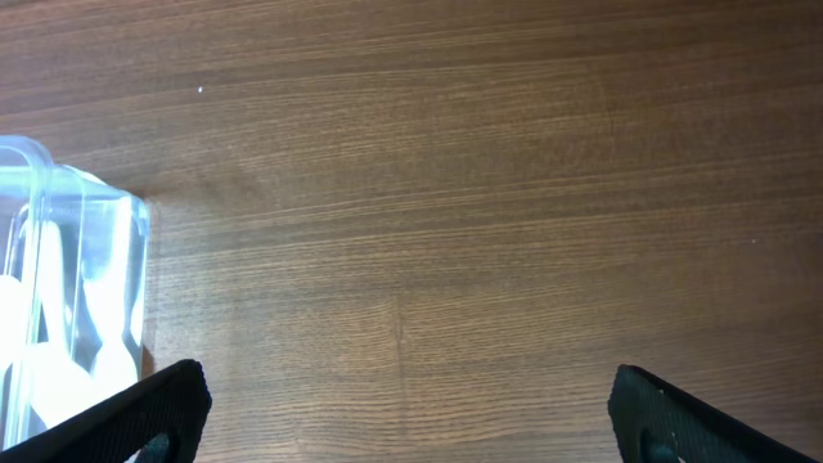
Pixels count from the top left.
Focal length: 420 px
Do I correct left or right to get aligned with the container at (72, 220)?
left
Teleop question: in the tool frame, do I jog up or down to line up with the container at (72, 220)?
down
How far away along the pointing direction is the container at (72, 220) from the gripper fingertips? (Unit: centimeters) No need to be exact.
21 cm
